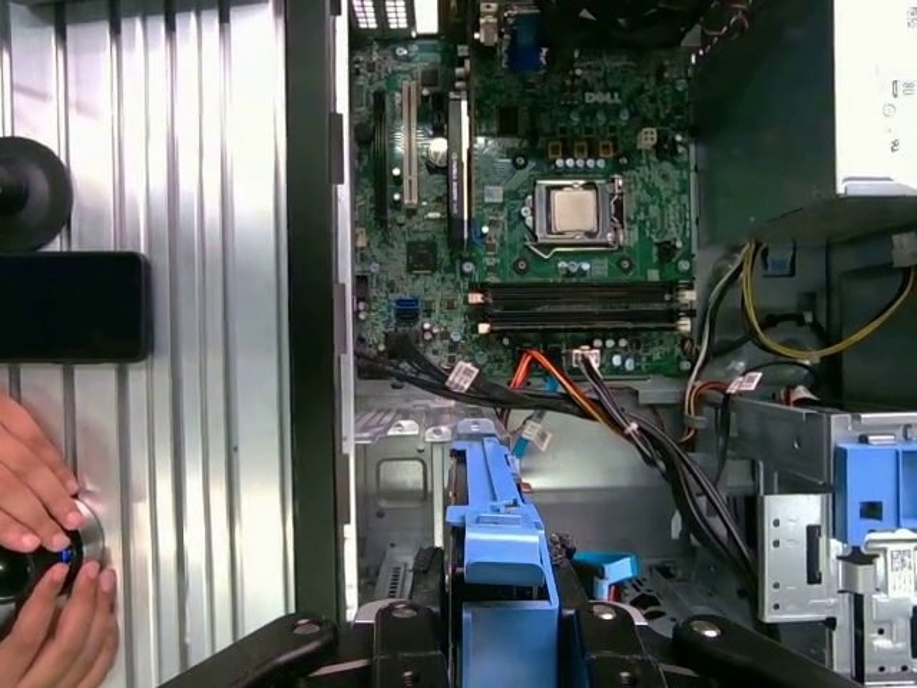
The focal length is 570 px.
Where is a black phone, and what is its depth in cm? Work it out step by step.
Location: (75, 307)
Opposite edges: (76, 251), (76, 363)
Size in pixels = 363 - 251 = 112 px
True size: about 8.0 cm
Distance = focal length * true size / size in pixels = 570 * 8.0 / 112 = 40.7 cm
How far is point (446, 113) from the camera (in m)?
0.400
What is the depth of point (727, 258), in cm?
42.0
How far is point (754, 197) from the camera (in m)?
0.341
